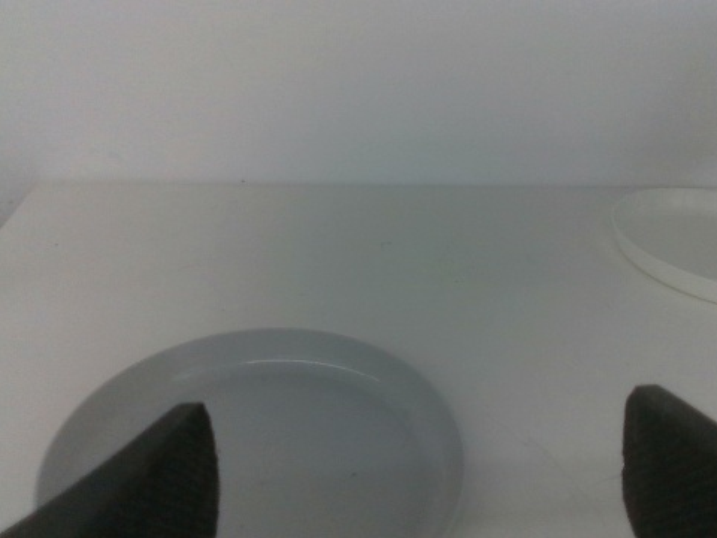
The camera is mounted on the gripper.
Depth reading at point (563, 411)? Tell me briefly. Roughly 0.361 m.
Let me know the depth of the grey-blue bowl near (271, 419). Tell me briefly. Around 0.351 m.
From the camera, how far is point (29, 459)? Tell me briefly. 0.329 m or so.
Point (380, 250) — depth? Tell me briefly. Roughly 0.528 m from the viewpoint.
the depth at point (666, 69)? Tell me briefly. 0.589 m, roughly.
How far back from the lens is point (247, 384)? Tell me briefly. 0.375 m from the camera.
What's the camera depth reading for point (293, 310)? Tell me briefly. About 0.449 m from the camera.
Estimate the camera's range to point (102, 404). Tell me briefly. About 0.346 m from the camera.
